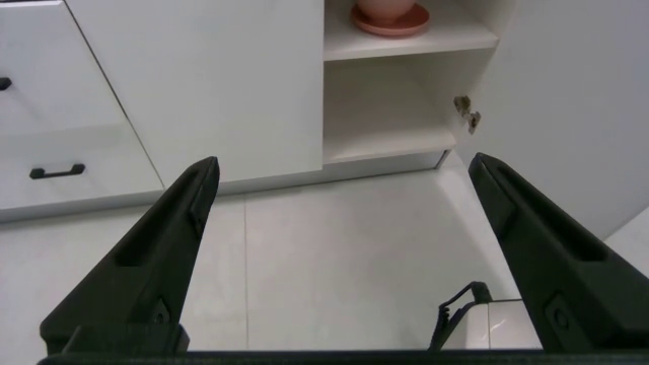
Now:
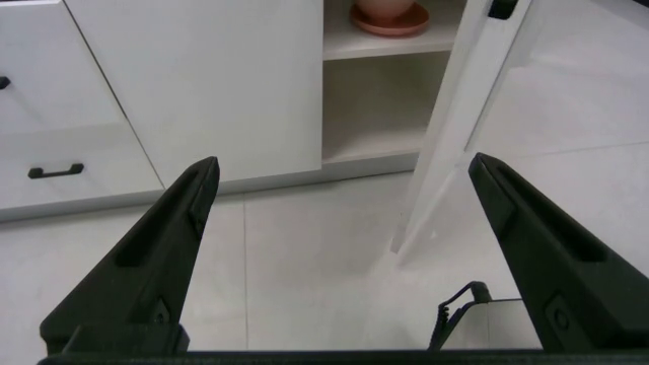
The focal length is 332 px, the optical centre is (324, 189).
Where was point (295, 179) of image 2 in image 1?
[296, 180]
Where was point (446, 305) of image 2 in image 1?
[447, 306]
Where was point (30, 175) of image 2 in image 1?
[32, 176]
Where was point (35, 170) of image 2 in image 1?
[37, 171]
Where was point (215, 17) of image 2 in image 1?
[216, 18]
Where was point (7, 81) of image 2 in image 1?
[9, 82]
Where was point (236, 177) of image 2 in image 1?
[237, 178]
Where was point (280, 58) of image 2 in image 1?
[281, 58]
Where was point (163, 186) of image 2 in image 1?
[164, 186]
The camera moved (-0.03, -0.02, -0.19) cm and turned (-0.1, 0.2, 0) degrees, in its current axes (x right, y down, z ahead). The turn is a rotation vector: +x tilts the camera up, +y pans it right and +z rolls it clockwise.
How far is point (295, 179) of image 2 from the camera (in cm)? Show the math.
Match in image 1: (296, 180)
Lens distortion: small
With the camera's turn undone = (296, 180) rotated by (0.1, -0.2, 0) degrees = (295, 179)
Shift in x = 295 - 295 = 0 px, too small to triangulate
Estimated depth ≈ 92.8 cm
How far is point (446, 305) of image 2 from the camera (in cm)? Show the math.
Match in image 1: (447, 306)
Lens distortion: small
With the camera's turn undone = (447, 306) rotated by (0.1, -0.2, 0) degrees = (446, 305)
Shift in x = 446 - 446 = 0 px, too small to triangulate
Estimated depth ≈ 71.1 cm
